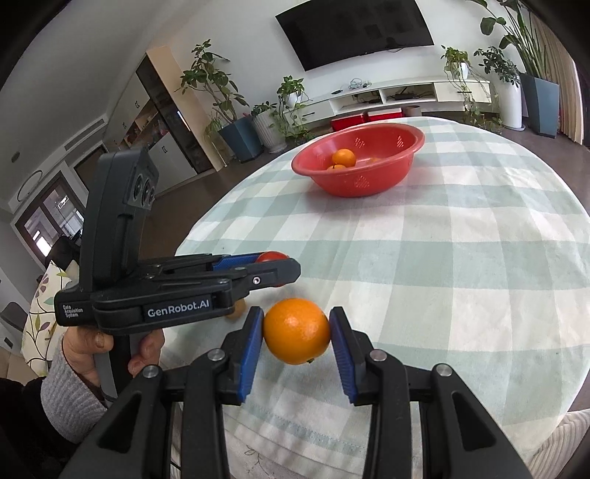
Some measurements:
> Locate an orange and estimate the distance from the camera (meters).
x=297, y=331, 0.106 meters
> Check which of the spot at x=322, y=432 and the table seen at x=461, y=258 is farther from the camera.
The table seen at x=461, y=258 is the more distant one.
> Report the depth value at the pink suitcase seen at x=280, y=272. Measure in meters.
I'd need a view that shows the pink suitcase, and this one doesn't.
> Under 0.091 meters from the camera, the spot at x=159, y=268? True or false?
False.
